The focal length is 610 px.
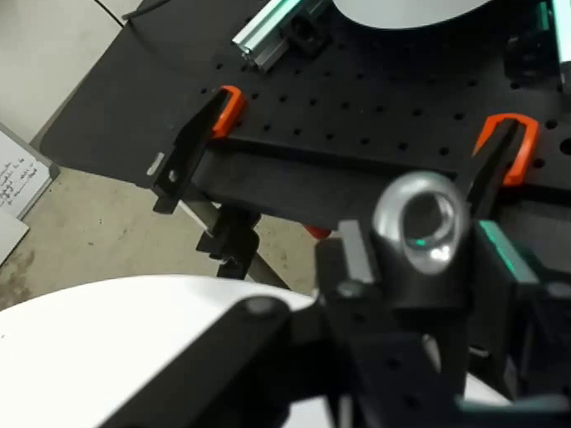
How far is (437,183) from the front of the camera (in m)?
0.164

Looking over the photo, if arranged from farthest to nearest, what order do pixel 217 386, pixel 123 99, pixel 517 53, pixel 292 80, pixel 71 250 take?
pixel 71 250 > pixel 123 99 > pixel 292 80 > pixel 517 53 > pixel 217 386

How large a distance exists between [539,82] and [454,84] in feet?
0.161

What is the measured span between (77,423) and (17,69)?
4.711 feet

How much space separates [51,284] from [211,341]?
1.593 m

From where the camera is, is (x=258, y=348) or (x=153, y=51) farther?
(x=153, y=51)

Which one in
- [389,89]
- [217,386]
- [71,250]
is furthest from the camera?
[71,250]

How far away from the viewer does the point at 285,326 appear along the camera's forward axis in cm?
11.6

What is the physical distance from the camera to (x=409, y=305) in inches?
6.16

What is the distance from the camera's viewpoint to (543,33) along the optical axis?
33.0 cm

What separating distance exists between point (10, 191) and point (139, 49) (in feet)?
4.267

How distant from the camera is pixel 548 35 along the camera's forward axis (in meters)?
0.330

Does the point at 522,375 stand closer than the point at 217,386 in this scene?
No

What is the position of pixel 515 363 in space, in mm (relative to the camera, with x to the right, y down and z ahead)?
(52, 34, 139)

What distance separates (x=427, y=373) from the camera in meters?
0.095

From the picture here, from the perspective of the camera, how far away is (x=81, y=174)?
69.50 inches

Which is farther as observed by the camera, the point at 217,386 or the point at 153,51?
the point at 153,51

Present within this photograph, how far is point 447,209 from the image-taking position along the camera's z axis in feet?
0.539

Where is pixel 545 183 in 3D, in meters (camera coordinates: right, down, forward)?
(0.133, -0.016, 0.307)

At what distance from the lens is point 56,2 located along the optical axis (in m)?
1.662

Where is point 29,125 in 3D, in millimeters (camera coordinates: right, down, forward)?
(-716, -248, 1724)

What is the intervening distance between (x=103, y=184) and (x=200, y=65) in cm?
128.1
